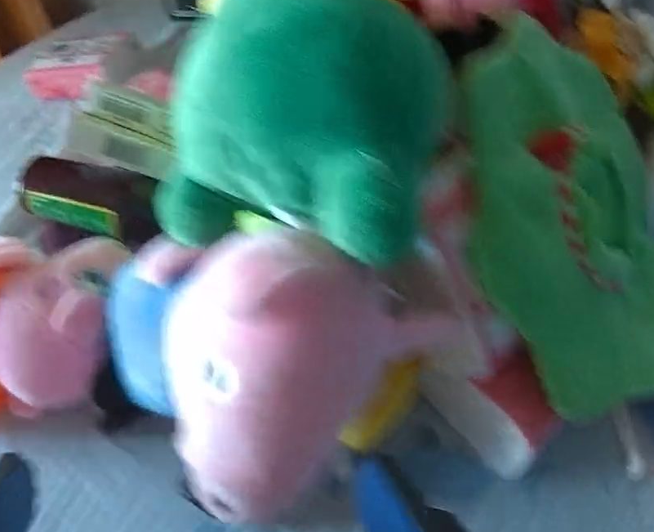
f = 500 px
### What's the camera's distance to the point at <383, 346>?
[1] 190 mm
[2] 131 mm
1

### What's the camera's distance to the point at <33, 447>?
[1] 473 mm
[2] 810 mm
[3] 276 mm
3

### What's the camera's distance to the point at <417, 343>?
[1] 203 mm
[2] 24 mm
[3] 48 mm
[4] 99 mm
1

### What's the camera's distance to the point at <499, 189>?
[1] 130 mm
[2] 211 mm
2

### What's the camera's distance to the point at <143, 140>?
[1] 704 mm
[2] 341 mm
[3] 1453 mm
2

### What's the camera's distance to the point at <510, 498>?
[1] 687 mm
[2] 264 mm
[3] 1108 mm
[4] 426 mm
2

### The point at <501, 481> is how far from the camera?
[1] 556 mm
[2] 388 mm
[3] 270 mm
3

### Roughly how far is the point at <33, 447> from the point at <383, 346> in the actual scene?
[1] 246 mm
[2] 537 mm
1

